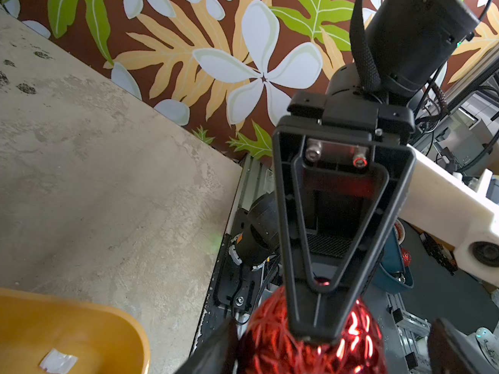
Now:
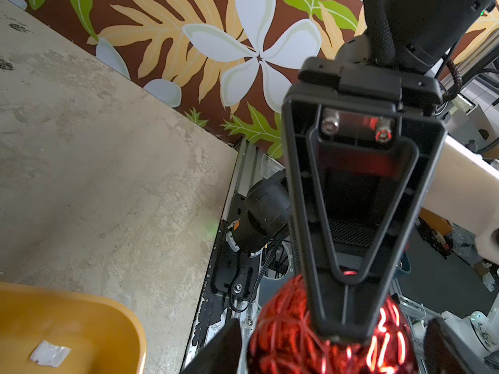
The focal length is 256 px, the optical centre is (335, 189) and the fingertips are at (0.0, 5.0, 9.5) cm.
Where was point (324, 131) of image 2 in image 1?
[308, 158]
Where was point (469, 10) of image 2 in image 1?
[444, 43]
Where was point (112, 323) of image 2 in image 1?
[117, 333]
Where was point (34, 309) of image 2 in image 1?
[46, 318]
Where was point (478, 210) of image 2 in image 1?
[455, 226]
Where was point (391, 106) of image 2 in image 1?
[367, 135]
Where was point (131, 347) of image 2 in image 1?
[135, 356]
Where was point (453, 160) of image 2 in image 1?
[431, 180]
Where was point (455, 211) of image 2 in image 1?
[436, 226]
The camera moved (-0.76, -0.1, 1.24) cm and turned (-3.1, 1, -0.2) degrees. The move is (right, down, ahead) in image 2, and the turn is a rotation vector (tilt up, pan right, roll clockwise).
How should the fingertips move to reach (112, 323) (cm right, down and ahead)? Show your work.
Match in image 1: (117, 333)
Lens distortion: small
With the camera's turn undone = (117, 333) rotated by (3.1, -1, 0.2) degrees = (115, 317)
Parallax in y = 317 - 323 = -6 px, too small to triangulate
Depth by eye ≈ 23.6 cm
Right of the camera ≈ -20.7 cm
Down from the camera ≈ 11.6 cm
Offset = (right, down, depth) - fingertips = (-20.7, 11.6, 23.6) - (0.0, 5.0, 9.5) = (-20.7, 6.6, 14.1) cm
If I closed now, would that point be between the fingertips? no
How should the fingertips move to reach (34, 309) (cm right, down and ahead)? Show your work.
Match in image 1: (46, 318)
Lens distortion: small, but non-square pixels can throw off triangulation
Depth by eye ≈ 20.4 cm
Right of the camera ≈ -24.1 cm
Down from the camera ≈ 9.0 cm
Offset = (right, down, depth) - fingertips = (-24.1, 9.0, 20.4) - (0.0, 5.0, 9.5) = (-24.1, 4.0, 10.9) cm
If I closed now, would that point be between the fingertips? no
